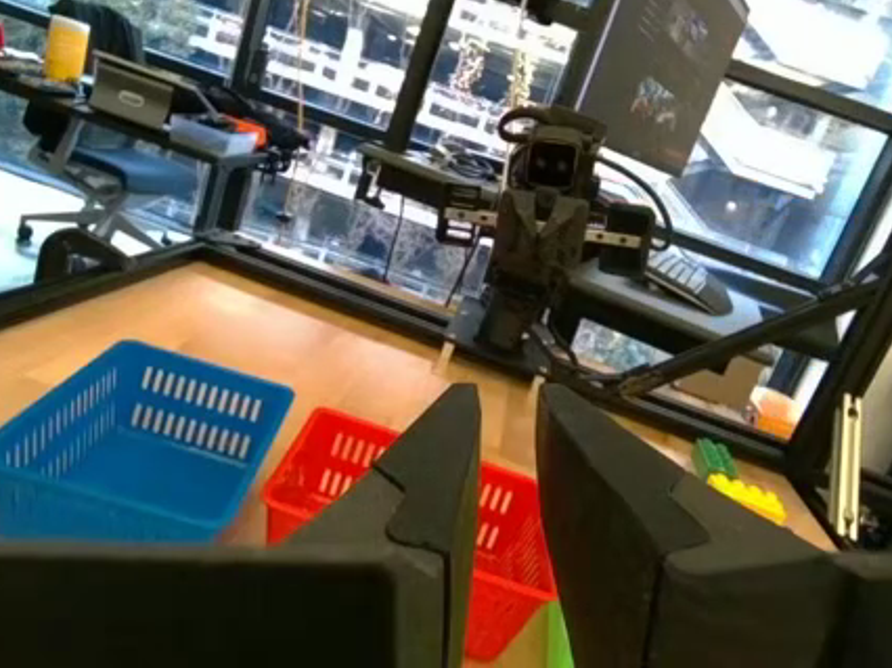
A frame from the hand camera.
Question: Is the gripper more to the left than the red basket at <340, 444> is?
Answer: no

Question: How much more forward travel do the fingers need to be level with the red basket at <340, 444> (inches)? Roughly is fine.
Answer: Approximately 11 inches.

